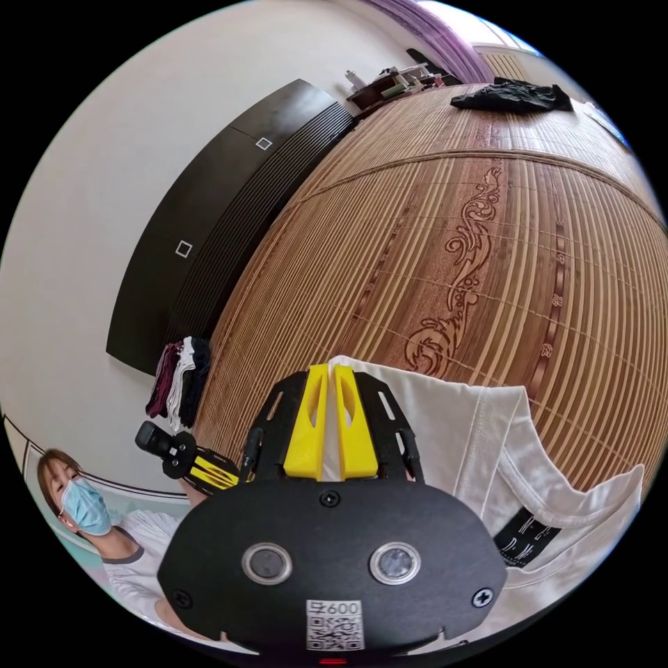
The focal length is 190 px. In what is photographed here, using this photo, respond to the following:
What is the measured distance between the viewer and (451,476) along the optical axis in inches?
5.08

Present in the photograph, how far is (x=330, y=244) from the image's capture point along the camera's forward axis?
1.325ft

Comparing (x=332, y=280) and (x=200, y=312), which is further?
(x=200, y=312)

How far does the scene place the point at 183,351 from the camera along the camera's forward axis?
816 mm

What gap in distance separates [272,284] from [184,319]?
93.1cm

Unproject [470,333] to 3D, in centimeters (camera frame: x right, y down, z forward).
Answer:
(14.0, -0.8, 16.6)

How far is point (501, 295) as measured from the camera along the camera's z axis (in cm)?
14.9

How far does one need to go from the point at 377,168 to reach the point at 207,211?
107.5 centimetres

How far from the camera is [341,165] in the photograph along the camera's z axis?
1.885ft

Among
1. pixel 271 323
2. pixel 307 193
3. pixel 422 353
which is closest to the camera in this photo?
pixel 422 353

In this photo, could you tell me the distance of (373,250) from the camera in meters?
0.300

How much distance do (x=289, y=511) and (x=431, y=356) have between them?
193mm

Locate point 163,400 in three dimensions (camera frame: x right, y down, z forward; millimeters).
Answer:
(-797, 279, 701)

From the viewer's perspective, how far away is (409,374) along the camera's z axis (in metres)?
0.188

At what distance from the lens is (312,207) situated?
21.91 inches

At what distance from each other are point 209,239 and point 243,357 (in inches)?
37.02

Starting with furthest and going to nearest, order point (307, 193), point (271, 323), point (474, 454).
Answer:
1. point (307, 193)
2. point (271, 323)
3. point (474, 454)

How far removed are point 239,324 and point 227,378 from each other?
0.643ft

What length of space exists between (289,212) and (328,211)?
0.360 meters

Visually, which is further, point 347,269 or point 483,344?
point 347,269

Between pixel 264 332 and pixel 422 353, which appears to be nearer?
pixel 422 353

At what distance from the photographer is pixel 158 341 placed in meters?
1.008

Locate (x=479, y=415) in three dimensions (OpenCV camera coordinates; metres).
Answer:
(0.122, 0.060, 0.125)
